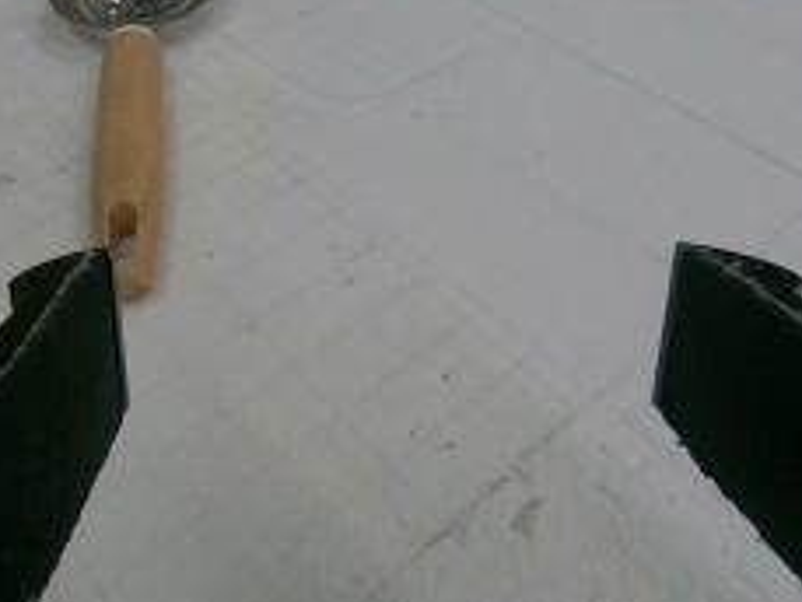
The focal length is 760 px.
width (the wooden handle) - 2 cm
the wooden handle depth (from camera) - 26 cm
